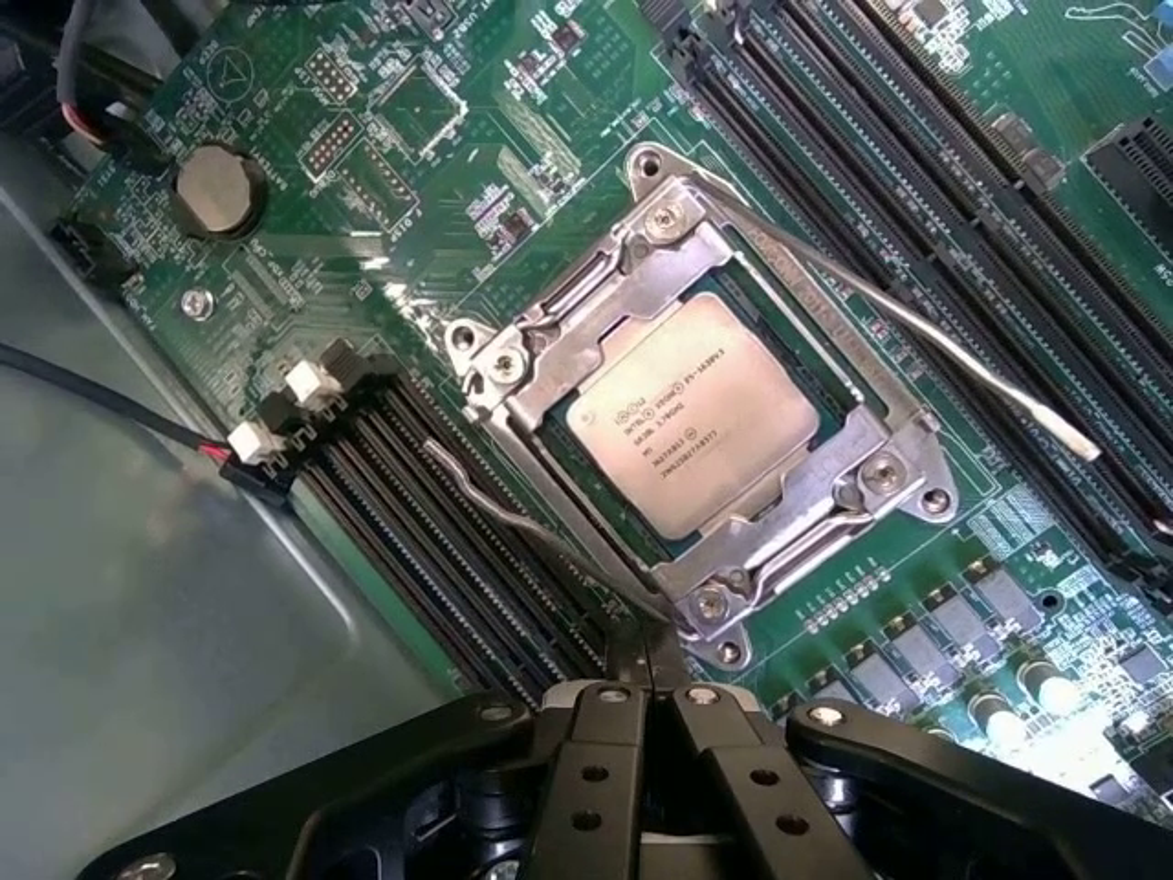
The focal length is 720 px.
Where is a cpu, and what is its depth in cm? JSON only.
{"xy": [708, 415], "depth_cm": 15.1}
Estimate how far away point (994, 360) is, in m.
0.144
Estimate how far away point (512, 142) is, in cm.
16.0
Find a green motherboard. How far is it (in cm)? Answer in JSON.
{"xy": [460, 147], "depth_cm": 16.2}
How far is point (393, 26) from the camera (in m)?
0.161
